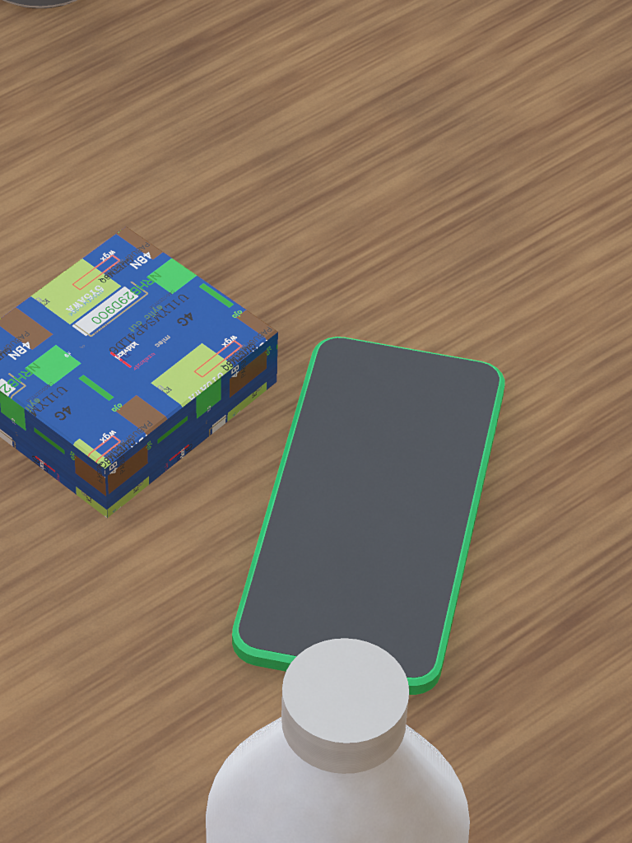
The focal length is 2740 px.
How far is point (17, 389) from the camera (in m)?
0.915
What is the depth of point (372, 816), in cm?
65.9
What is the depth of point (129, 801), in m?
0.844
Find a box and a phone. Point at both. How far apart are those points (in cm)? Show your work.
Box: at (126, 370), depth ≈ 92.2 cm
Phone: at (372, 507), depth ≈ 91.1 cm
Difference across the image ≈ 9.4 cm
Depth difference = 92.2 - 91.1 = 1.1 cm
Total distance = √(difference across the image² + depth difference²) = √(9.4² + 1.1²) = 9.5 cm
